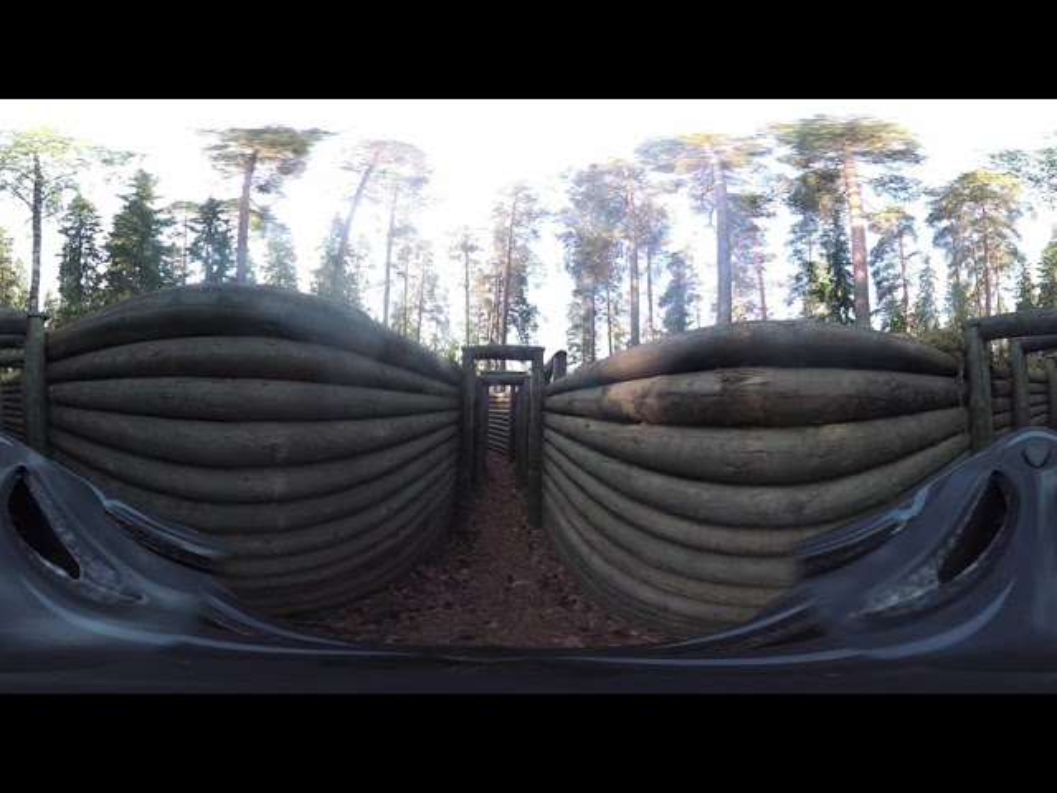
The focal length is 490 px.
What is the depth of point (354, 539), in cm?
384.7
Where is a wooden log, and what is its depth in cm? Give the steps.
Location: (763, 496)
Opposite edges: (559, 450), (968, 443)
Apparent size = √((968 − 559)² + (450 − 443)²) = 409 px
Physical size ≈ 292.7 cm
Distance = focal length × physical size ÷ apparent size = 490 × 292.7 ÷ 409 = 350.7 cm
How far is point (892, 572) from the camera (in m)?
3.317
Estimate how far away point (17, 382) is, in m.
3.600
